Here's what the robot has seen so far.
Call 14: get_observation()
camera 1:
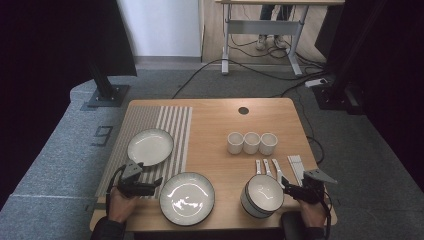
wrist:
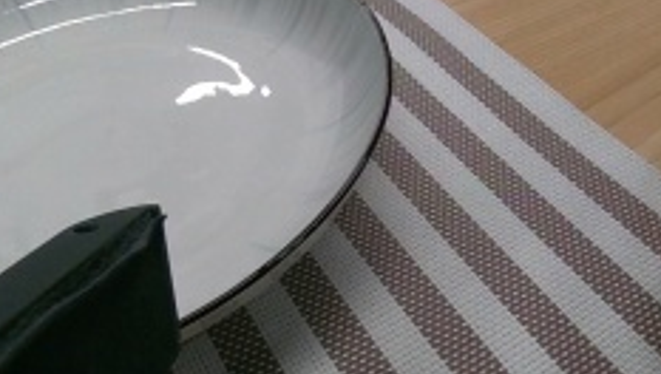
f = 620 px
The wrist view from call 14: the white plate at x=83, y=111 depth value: 21.9 cm
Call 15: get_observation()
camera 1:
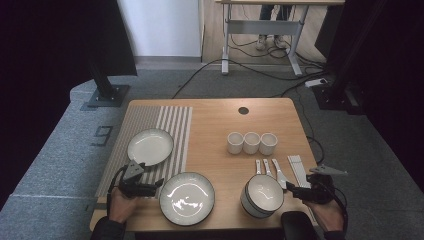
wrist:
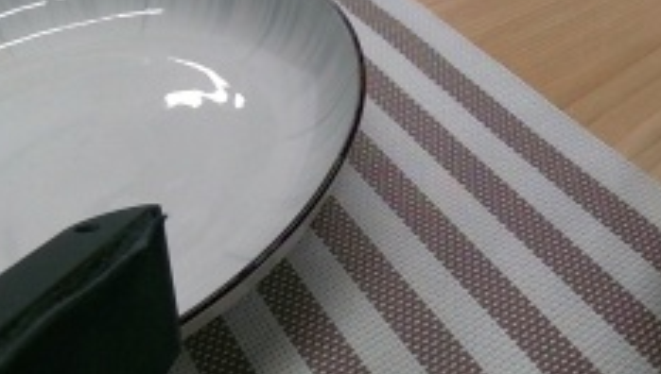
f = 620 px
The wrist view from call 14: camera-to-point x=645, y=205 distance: 17.1 cm
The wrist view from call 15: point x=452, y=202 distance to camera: 18.0 cm
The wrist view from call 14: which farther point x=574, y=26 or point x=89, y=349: point x=574, y=26
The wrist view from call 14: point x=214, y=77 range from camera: 22.3 cm
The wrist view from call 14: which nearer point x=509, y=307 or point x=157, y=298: point x=157, y=298
